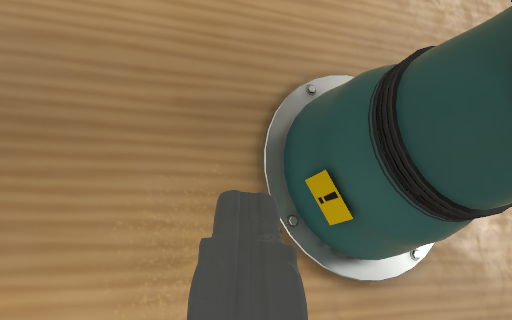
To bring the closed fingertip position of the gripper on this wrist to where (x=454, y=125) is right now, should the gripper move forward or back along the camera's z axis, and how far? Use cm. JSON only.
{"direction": "forward", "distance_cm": 14.3}

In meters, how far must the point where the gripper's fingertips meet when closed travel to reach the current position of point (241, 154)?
0.310

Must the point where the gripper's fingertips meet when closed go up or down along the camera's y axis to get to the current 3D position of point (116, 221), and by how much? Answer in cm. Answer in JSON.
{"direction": "down", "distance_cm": 3.7}

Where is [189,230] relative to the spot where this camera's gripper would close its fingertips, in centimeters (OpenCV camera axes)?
(-6.0, 4.8, 26.4)

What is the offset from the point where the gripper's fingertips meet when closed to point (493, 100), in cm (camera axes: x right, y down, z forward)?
(15.4, -5.7, 11.7)

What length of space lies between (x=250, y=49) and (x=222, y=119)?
0.320 ft

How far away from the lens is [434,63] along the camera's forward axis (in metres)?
0.336

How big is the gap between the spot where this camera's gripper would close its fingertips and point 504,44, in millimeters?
213

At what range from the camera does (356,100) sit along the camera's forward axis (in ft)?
1.321

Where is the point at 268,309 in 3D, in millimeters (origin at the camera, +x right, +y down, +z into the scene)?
(3, 33, 99)

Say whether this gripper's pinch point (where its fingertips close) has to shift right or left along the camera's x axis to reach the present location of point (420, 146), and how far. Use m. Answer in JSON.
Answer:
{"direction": "right", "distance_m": 0.127}

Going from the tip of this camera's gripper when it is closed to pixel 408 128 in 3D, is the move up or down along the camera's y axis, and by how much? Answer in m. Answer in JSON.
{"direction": "up", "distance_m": 0.044}

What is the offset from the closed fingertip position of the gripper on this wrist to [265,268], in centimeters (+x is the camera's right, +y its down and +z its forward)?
(0.6, 0.8, -5.2)

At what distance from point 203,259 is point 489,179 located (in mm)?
267

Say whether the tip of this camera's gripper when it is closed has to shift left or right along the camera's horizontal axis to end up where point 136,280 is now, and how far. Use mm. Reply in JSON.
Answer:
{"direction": "left", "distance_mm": 103}

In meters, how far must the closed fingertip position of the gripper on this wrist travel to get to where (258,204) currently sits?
0.016

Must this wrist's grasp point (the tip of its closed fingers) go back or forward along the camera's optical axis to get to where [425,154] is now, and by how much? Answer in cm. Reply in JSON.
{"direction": "forward", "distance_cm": 16.8}

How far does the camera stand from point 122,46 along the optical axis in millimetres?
459

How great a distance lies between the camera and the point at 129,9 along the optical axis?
0.474 metres

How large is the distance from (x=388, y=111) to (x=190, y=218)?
210mm
